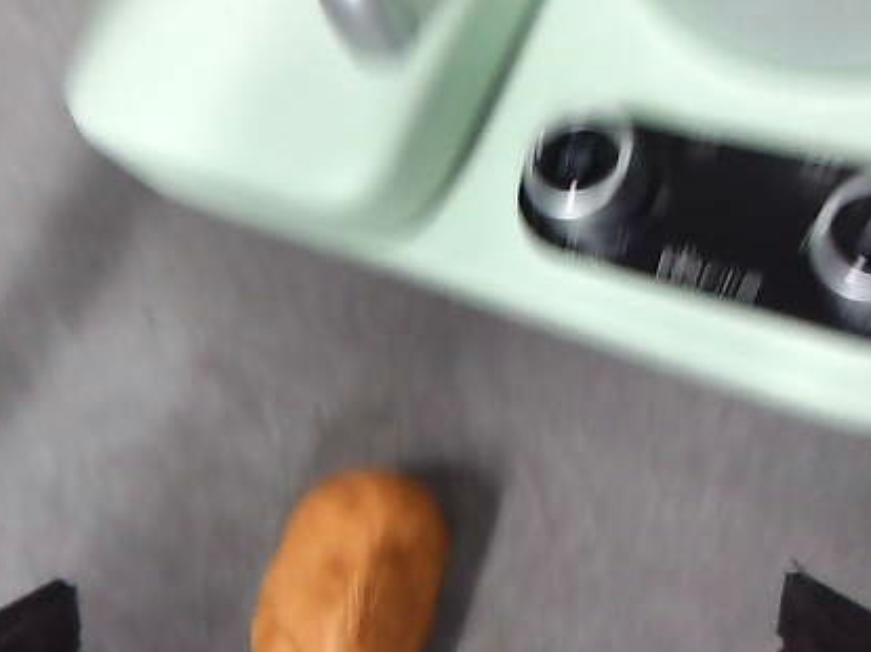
Please tell me how far I should go up or down in the tool frame to center on the potato. Use a full sentence.
Answer:
From the hand camera's perspective, the potato is offset from the gripper centerline by 4 inches down.
Looking at the image, how far left or right of the fingertips is the potato? Use a full sentence.
Answer:
Centering the tool tip on the potato calls for a sideways translation of 1 inch left.
Teleop check — nudging the hand 3.9 inches forward, would it still be short of the potato? Yes or no?
Answer:
Yes.
